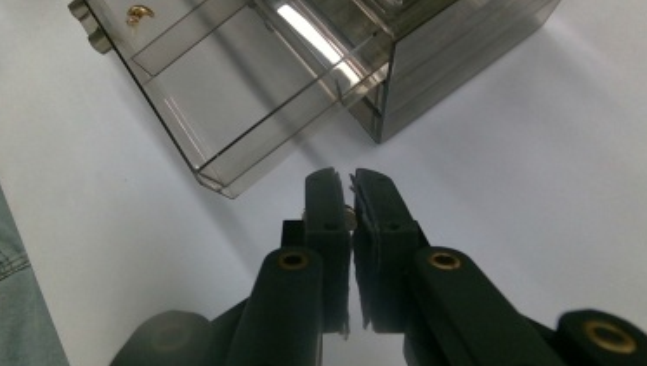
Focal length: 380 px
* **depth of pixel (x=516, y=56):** 9 inches.
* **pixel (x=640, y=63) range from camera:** 9 inches.
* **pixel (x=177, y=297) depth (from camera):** 9 inches.
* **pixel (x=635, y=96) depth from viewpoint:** 9 inches.
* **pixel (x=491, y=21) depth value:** 7 inches.
